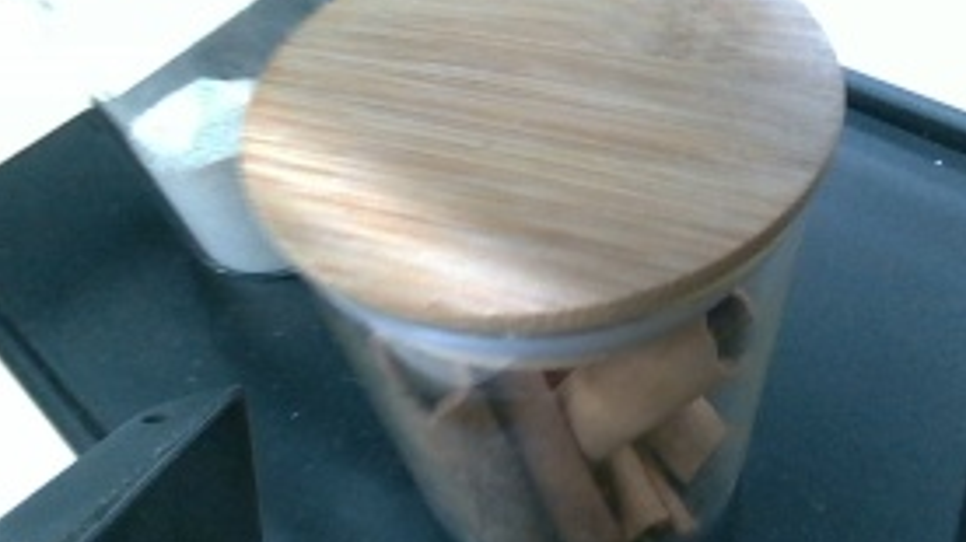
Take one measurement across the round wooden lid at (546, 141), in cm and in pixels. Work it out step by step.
Physical size ≈ 6.3 cm
Edge pixels: (246, 141), (834, 141)
Apparent size = 834 - 246 = 588 px
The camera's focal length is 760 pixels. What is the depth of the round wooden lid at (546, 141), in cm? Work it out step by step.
Distance = focal length * physical size / apparent size = 760 * 6.3 / 588 = 8.1 cm
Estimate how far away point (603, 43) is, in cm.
8.9
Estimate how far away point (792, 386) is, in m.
0.158
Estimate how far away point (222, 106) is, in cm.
15.3
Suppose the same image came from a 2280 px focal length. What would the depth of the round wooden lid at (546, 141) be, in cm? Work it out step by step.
Distance = focal length * physical size / apparent size = 2280 * 6.3 / 588 = 24.4 cm
